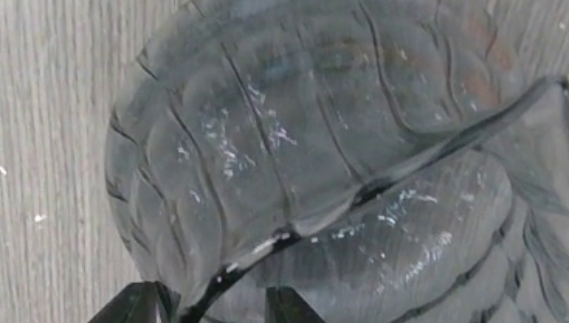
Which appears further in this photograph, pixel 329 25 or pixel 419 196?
pixel 419 196

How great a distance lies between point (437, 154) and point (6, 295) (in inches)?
6.05

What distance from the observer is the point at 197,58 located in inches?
6.38

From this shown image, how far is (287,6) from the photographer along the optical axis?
6.35 inches

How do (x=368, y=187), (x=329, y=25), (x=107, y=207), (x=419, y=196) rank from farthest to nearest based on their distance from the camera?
(x=107, y=207)
(x=419, y=196)
(x=329, y=25)
(x=368, y=187)

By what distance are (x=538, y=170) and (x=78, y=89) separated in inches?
4.70

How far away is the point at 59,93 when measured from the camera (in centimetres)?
17.9

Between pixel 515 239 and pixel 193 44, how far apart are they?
0.09 m

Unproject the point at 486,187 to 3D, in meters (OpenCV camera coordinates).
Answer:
(0.050, 0.007, 0.175)

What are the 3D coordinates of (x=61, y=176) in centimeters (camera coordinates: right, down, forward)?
(-6.5, 0.4, 19.1)

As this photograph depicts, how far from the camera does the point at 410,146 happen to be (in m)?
0.12

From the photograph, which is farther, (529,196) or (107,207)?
(107,207)

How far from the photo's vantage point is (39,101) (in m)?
0.18

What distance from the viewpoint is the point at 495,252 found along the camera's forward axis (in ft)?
0.57

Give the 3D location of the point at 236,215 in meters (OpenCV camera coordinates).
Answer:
(-0.009, 0.010, 0.124)

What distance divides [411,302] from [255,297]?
4.1cm

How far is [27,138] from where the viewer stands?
18.4cm

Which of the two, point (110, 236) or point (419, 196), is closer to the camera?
point (419, 196)

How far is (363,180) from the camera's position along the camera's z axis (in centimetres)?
11.6

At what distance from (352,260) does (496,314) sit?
0.04 metres

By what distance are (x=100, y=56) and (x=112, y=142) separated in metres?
0.02

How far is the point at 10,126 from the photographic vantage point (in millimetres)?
182

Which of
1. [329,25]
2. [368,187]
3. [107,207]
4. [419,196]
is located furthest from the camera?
[107,207]
